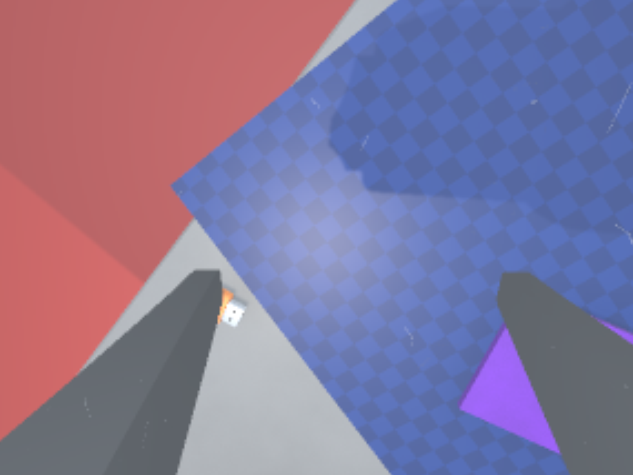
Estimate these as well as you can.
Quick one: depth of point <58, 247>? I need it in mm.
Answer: 1095 millimetres or so.
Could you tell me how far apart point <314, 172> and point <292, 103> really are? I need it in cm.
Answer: 3.9 centimetres or so.
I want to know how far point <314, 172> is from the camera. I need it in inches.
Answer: Approximately 9.4 inches.
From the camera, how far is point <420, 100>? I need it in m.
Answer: 0.220 metres or so.
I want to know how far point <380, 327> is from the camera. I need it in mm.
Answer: Roughly 253 millimetres.
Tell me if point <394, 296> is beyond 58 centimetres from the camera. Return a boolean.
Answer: false
